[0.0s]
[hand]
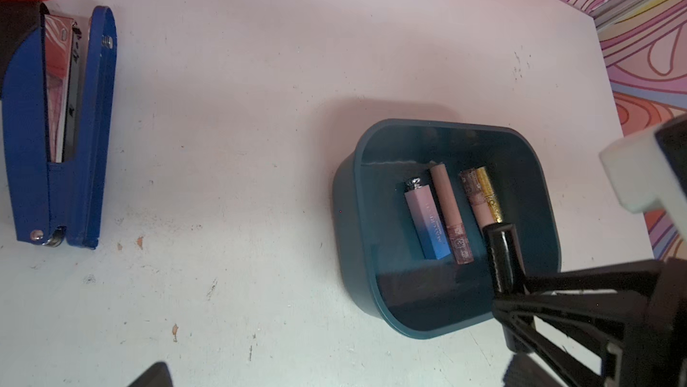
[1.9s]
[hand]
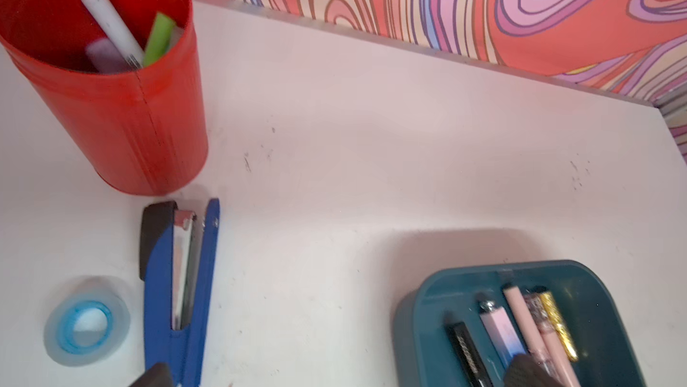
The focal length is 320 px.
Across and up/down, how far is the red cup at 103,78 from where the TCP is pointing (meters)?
0.120 meters left and 0.064 meters up.

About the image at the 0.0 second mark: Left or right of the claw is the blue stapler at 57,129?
I'd say left.

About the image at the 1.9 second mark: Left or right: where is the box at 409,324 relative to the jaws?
The box at 409,324? right.

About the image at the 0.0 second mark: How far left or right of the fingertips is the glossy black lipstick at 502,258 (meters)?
My estimate is 0.117 meters right.

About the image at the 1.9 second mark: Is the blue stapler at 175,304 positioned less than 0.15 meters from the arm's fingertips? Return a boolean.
false

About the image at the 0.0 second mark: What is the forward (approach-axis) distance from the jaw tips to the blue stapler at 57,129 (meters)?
0.130 meters more.

